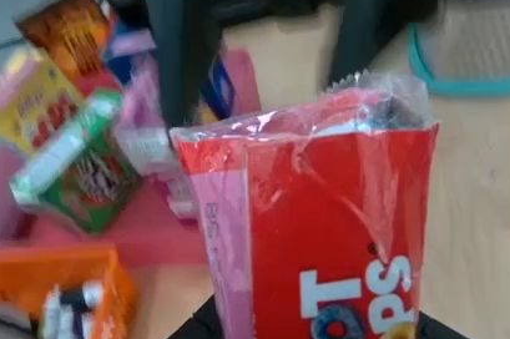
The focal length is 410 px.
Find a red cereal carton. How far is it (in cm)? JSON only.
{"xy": [309, 171], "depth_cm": 5.7}
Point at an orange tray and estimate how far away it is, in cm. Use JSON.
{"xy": [13, 276], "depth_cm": 34.4}
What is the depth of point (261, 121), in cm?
6.4
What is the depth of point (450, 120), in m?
0.33
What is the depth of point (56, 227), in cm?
39.4
